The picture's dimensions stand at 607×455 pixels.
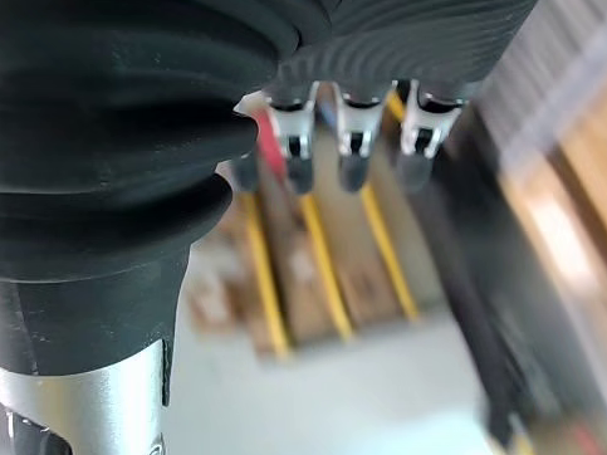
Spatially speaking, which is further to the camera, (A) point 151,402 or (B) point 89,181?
(A) point 151,402

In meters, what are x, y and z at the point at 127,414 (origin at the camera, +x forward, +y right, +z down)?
(0.093, -0.042, 0.046)

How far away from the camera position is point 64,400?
3.36 inches

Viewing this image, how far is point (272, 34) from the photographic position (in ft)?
0.225

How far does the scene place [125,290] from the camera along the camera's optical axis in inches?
3.01

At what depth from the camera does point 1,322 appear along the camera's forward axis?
0.071m

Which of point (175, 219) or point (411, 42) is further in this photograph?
point (411, 42)

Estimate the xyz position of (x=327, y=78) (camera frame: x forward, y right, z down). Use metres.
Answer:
(0.109, 0.007, -0.042)

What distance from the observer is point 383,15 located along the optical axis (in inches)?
3.17

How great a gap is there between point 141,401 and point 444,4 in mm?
113

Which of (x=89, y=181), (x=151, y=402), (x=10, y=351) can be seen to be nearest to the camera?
(x=89, y=181)

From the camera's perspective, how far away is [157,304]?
84mm

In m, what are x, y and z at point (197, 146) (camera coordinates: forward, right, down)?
(0.066, -0.018, -0.014)

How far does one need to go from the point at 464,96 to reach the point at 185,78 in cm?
10.3

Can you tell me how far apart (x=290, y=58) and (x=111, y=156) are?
0.050 m

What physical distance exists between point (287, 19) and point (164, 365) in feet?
0.279

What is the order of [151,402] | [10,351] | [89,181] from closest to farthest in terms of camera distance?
1. [89,181]
2. [10,351]
3. [151,402]

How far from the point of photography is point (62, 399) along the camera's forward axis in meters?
0.085

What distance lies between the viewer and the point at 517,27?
88 mm

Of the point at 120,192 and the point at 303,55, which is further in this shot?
the point at 303,55

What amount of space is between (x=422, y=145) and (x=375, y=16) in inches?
3.26

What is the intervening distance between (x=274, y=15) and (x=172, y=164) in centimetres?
2.9

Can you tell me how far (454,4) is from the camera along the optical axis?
79 millimetres
